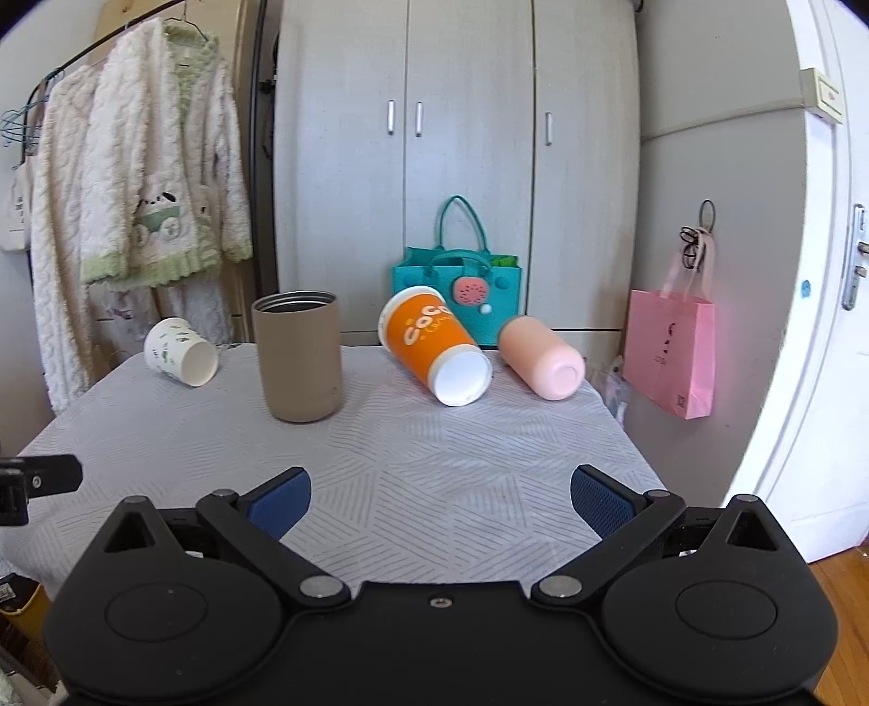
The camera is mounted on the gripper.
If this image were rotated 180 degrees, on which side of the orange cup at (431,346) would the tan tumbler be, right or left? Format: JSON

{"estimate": "right"}

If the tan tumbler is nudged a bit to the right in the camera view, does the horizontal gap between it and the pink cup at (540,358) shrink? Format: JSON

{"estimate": "yes"}

